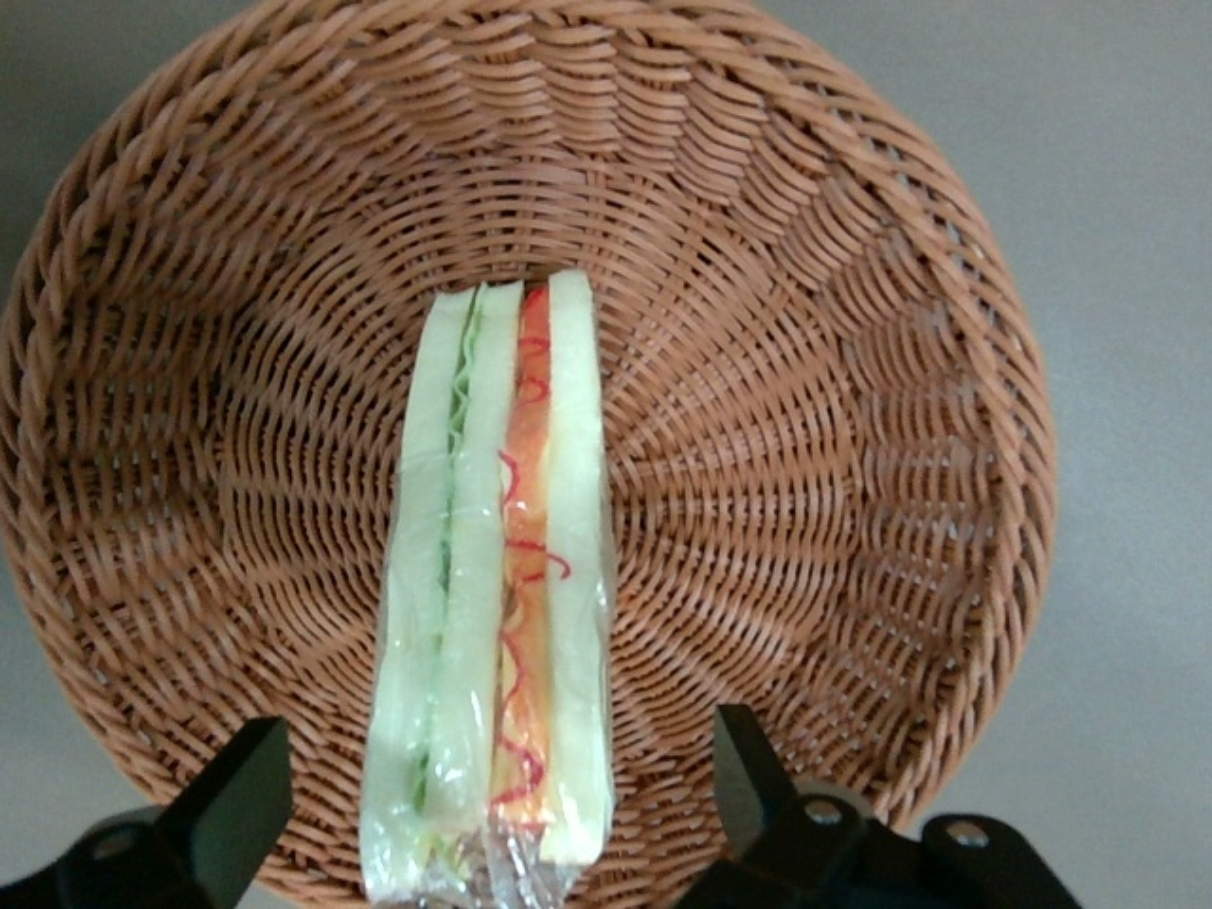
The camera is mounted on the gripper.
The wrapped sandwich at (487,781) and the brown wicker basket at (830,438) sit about 14.9 centimetres from each other.
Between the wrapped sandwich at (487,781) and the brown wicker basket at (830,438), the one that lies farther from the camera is the brown wicker basket.
